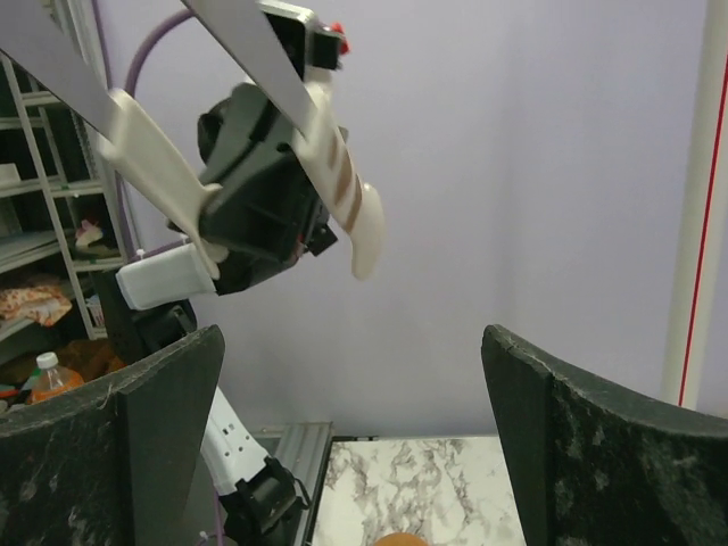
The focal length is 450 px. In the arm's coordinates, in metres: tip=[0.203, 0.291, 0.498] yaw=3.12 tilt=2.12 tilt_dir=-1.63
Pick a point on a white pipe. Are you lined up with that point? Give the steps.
White pipe: pixel (706, 184)
Going straight down, the gripper lands at: (350, 334)
Offset right in the picture ≈ 0.226 m
Offset up in the picture ≈ 0.153 m
Picture right, in the arm's axes = (cos(yaw), sin(yaw)) = (cos(3.12), sin(3.12)) = (-1.000, 0.022)
Picture up, in the arm's axes = (-sin(yaw), cos(yaw)) = (-0.022, -1.000)
Move = offset right × picture right + offset up × picture up = 0.226 × (-1.000, 0.022) + 0.153 × (-0.022, -1.000) = (-0.229, -0.148) m
Target = tip + move = (0.203, 0.291) + (-0.229, -0.148) = (-0.026, 0.143) m
Distance to move = √((-0.229)² + (-0.148)²) = 0.273 m
Lined up (within 0.02 m)? 0.273 ≥ 0.02, so no
